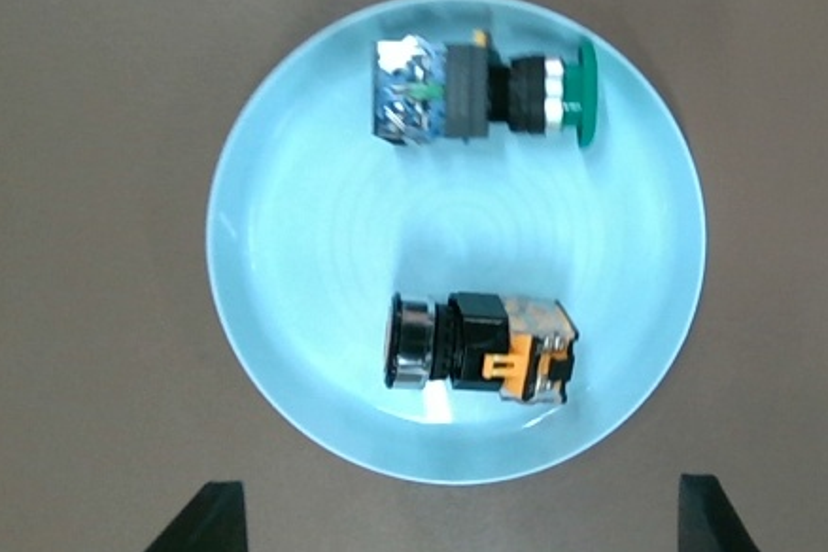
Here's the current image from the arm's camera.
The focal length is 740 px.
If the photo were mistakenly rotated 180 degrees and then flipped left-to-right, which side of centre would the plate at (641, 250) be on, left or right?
right
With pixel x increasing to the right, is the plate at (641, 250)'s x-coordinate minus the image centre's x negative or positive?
positive
